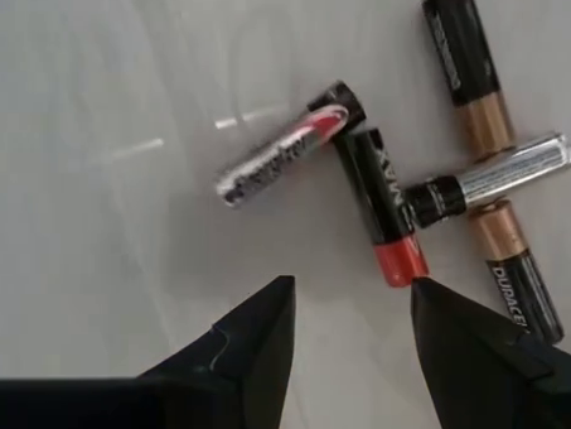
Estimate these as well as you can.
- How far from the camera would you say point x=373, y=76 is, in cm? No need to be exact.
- 13 cm.
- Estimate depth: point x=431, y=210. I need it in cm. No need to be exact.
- 12 cm.
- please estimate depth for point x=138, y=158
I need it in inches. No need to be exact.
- 5 in.
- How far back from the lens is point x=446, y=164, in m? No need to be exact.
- 0.13 m.
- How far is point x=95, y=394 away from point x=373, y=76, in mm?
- 117 mm.
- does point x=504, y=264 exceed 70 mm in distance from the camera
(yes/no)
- Yes.
